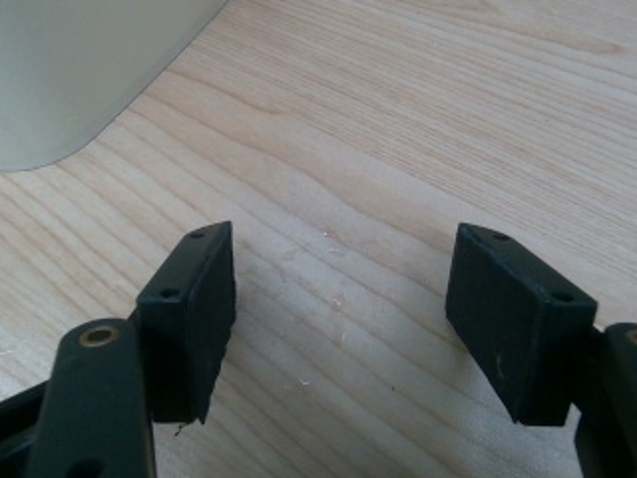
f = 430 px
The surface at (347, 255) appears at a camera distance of 0.116 m.
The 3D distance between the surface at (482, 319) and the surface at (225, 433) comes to 0.059 m.
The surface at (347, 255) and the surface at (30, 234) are 0.088 m apart.
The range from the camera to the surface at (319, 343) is 0.104 m.
